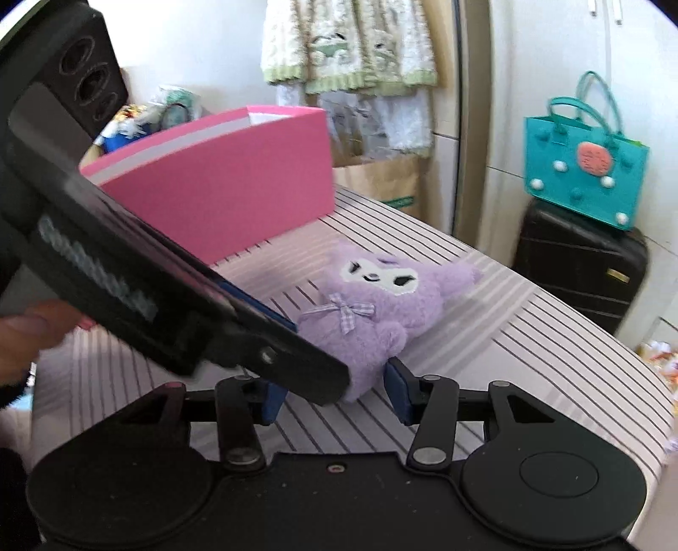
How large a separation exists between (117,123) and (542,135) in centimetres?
132.8

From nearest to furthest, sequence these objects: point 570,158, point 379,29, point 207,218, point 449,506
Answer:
point 449,506 → point 207,218 → point 570,158 → point 379,29

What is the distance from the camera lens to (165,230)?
22.3 cm

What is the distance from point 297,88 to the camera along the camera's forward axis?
81.1cm

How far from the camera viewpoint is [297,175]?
0.898ft

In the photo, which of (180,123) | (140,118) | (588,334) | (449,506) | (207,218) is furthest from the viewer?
(180,123)

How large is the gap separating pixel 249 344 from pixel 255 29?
1.603 metres

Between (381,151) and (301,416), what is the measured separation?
3.875 ft

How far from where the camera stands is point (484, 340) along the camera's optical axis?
0.185 m

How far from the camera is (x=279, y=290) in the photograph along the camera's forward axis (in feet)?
0.780

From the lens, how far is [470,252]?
0.257 meters

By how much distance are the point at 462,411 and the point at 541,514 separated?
5.2cm

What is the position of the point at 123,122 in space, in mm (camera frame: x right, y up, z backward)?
(-785, 642, -841)

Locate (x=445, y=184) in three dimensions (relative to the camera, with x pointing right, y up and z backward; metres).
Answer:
(0.437, 0.443, -1.154)

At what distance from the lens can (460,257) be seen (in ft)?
0.823

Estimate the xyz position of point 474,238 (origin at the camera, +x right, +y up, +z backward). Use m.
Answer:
(0.503, 0.208, -1.056)

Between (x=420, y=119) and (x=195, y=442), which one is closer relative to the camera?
(x=195, y=442)

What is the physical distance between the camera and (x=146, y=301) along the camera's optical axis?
55 mm

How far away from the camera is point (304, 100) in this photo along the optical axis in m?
0.854

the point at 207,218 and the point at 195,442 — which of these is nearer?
the point at 195,442

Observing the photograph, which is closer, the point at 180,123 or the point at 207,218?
the point at 207,218

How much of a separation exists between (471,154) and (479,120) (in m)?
0.140

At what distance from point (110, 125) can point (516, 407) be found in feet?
4.370
